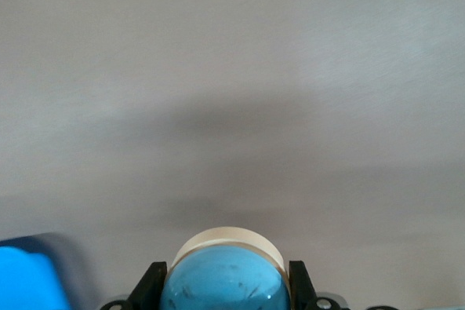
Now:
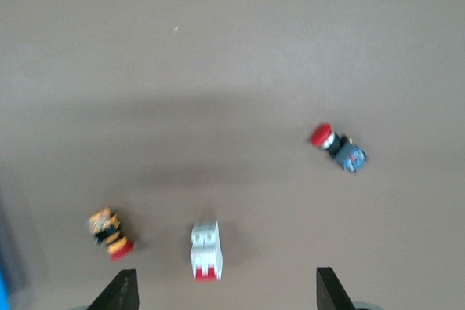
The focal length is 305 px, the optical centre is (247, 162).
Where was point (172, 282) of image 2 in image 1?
out of view
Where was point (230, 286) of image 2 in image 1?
out of view
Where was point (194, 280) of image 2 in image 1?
out of view
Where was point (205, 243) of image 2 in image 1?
out of view
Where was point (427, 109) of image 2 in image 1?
out of view
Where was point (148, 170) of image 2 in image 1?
[328, 217]
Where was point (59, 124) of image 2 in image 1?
[169, 148]
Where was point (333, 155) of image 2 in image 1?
out of view
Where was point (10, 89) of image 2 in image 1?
[91, 100]
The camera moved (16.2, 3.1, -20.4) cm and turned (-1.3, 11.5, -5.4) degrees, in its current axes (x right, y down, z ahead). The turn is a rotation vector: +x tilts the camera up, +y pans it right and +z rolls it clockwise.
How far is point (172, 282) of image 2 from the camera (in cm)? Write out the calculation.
Same point in image 1: out of view, so can't triangulate
Estimated depth ≈ 51.5 cm
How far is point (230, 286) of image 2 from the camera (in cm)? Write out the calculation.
Same point in image 1: out of view, so can't triangulate
Estimated depth ≈ 51.8 cm
